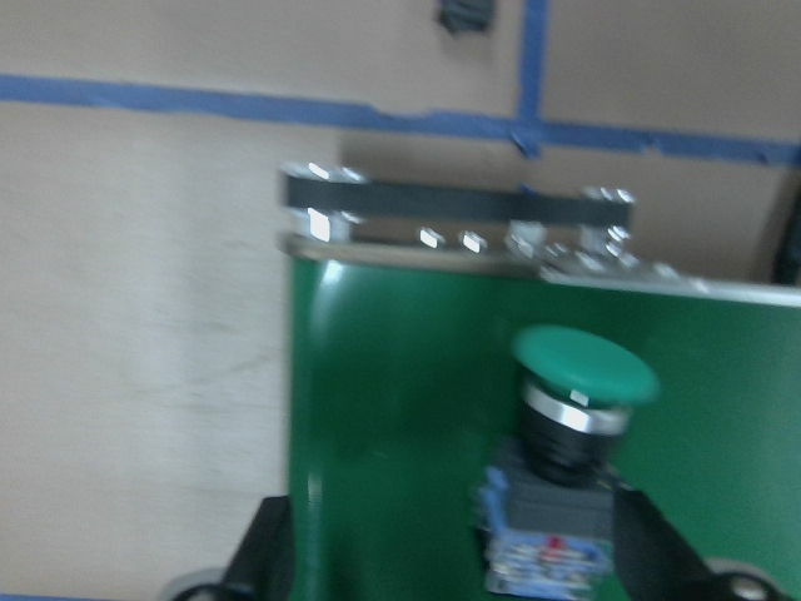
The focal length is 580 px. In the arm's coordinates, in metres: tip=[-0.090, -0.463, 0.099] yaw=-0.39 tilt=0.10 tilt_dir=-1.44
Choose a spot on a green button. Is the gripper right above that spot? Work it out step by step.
Green button: at (571, 359)
Spot straight below the gripper: (437, 458)
Offset right in the image ≈ 0.039 m
Offset up in the image ≈ 0.037 m
Image right, in the arm's axes = (cos(yaw), sin(yaw)) = (cos(-0.39), sin(-0.39)) = (0.925, -0.380)
Image up, in the arm's axes = (-sin(yaw), cos(yaw)) = (0.380, 0.925)
Move = offset right × image right + offset up × image up = 0.039 × (0.925, -0.380) + 0.037 × (0.380, 0.925) = (0.050, 0.019) m
Goal = tip + move = (-0.090, -0.463) + (0.050, 0.019) = (-0.040, -0.444) m
Length of the move = √(0.050² + 0.019²) = 0.053 m
Lined up (within 0.02 m)? 0.053 ≥ 0.02, so no
